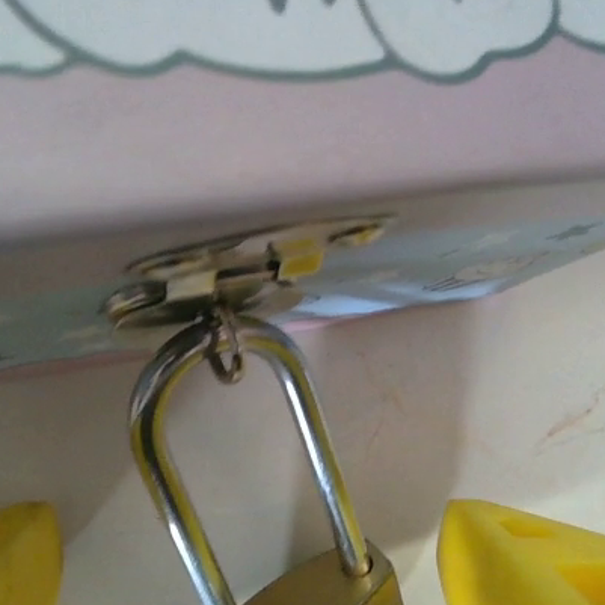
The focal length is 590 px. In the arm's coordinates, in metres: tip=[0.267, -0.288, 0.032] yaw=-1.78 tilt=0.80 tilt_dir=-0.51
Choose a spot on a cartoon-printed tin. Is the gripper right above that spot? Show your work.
Cartoon-printed tin: at (208, 147)
Going straight down, the gripper lands at: (230, 524)
Offset right in the image ≈ -0.021 m
Offset up in the image ≈ 0.027 m
Image right, in the arm's axes = (cos(yaw), sin(yaw)) = (cos(-1.78), sin(-1.78)) = (-0.208, -0.978)
Image up, in the arm's axes = (-sin(yaw), cos(yaw)) = (0.978, -0.208)
Move = offset right * image right + offset up * image up = -0.021 * (-0.208, -0.978) + 0.027 * (0.978, -0.208) = (0.031, 0.015) m
New position = tip + move = (0.267, -0.288) + (0.031, 0.015) = (0.298, -0.273) m
Distance to move = sqrt(0.031^2 + 0.015^2) = 0.034 m
Lined up (within 0.02 m)? 0.034 >= 0.02, so no
